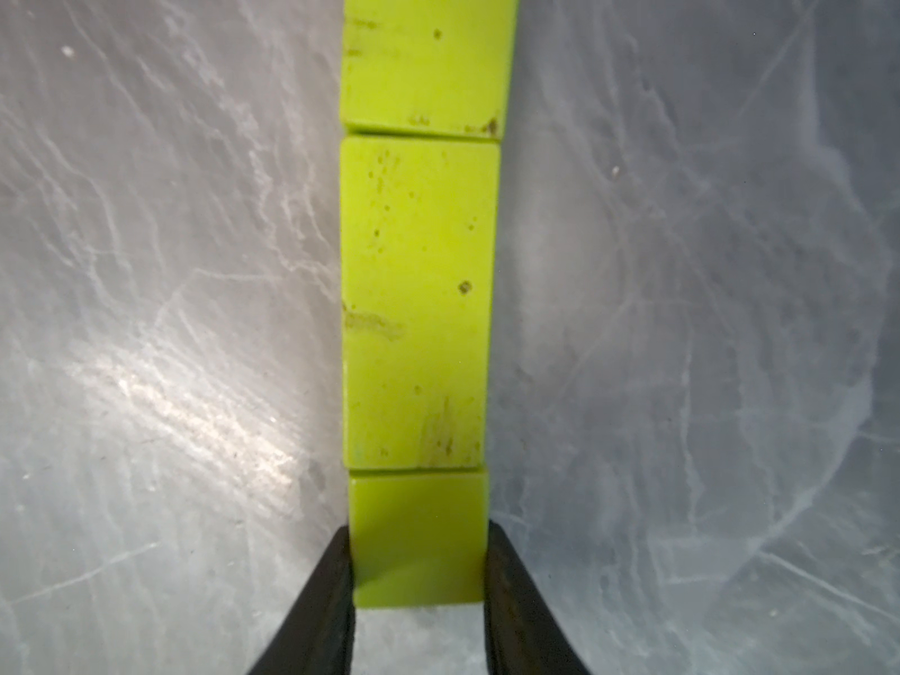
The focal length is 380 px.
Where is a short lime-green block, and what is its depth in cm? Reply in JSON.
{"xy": [417, 513], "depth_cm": 8.1}
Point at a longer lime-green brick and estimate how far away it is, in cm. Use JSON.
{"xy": [417, 298], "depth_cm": 7.2}
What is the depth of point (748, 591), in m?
0.109
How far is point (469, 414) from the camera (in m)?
0.078
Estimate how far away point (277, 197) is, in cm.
8.3
